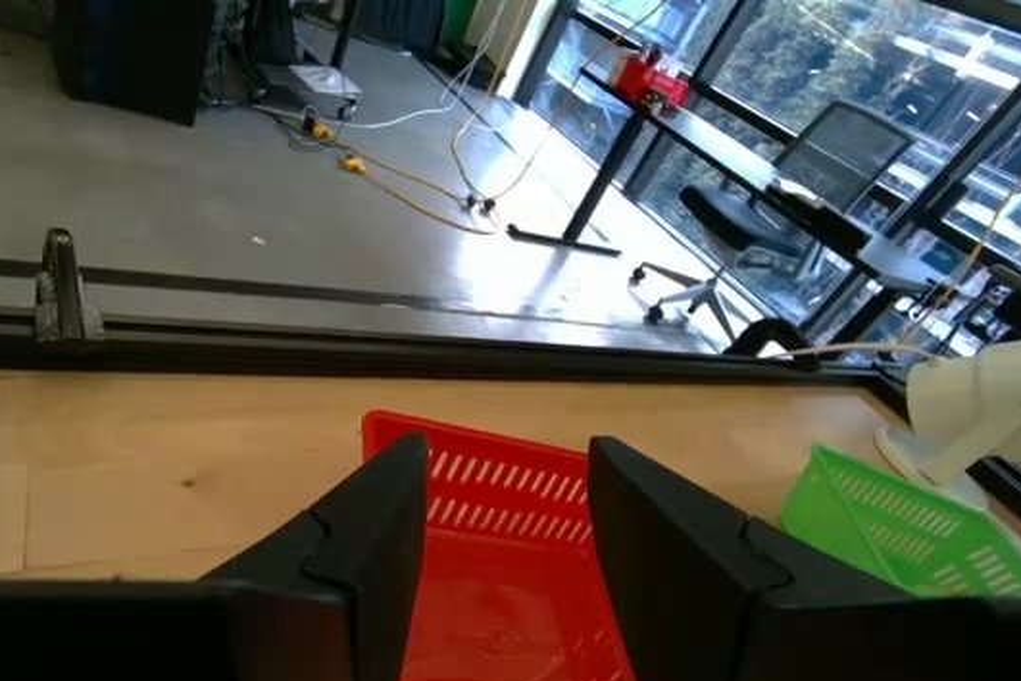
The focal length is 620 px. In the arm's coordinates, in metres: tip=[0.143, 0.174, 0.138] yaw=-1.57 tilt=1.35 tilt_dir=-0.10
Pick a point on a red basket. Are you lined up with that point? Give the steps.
Red basket: at (512, 614)
Spot straight below the gripper: below the image
Gap right in the image ≈ 0.089 m
Gap up in the image ≈ 0.085 m
Image right, in the arm's axes = (cos(yaw), sin(yaw)) = (cos(-1.57), sin(-1.57)) = (0.001, -1.000)
Image up, in the arm's axes = (-sin(yaw), cos(yaw)) = (1.000, 0.001)
Move = gap right · image right + gap up · image up = 0.089 · (0.001, -1.000) + 0.085 · (1.000, 0.001) = (0.085, -0.089) m
New position = tip + move = (0.143, 0.174) + (0.085, -0.089) = (0.228, 0.085) m
Distance to move = √(0.085² + (-0.089)²) = 0.123 m
Lined up (within 0.02 m)? 0.123 ≥ 0.02, so no
